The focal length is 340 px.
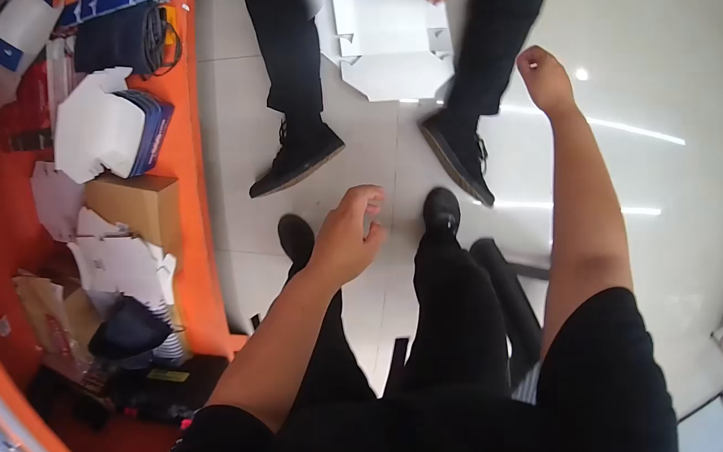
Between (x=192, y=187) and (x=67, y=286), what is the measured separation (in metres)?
0.548

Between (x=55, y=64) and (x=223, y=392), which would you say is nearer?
(x=223, y=392)

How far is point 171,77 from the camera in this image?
0.659m

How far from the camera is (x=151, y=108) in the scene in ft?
1.977

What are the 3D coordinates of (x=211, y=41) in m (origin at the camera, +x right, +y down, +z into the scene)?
(-0.406, -0.516, 0.787)

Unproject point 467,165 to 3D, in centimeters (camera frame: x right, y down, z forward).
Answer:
(27.5, -15.0, 84.6)

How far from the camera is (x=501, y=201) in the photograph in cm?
92.5

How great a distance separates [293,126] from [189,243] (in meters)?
0.424

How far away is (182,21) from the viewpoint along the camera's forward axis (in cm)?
59.6

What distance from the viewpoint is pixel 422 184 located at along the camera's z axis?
0.977 metres

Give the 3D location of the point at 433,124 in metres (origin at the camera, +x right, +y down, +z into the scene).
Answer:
(0.187, -0.250, 0.824)

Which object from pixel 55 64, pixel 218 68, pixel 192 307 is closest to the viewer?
pixel 55 64

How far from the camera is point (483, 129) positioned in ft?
2.773

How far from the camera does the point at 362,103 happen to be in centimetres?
85.9

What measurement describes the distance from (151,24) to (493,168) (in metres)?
0.909

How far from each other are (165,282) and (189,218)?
0.599 feet

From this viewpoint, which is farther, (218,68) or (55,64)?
(218,68)

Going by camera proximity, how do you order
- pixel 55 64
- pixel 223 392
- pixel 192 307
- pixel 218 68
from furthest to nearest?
1. pixel 192 307
2. pixel 218 68
3. pixel 55 64
4. pixel 223 392

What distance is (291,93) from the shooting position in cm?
80.1

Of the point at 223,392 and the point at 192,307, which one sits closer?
the point at 223,392

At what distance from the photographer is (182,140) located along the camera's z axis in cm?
73.0

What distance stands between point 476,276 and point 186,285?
2.568ft

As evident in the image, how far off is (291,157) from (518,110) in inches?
25.11
